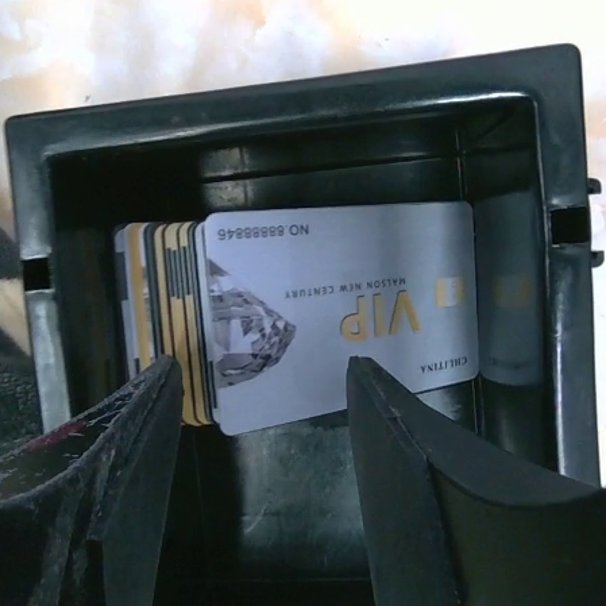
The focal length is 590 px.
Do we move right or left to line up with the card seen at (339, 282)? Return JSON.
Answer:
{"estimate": "right"}
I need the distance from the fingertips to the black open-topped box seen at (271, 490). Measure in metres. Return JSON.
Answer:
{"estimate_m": 0.077}
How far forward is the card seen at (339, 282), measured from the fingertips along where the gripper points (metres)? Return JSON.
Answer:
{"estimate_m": 0.020}
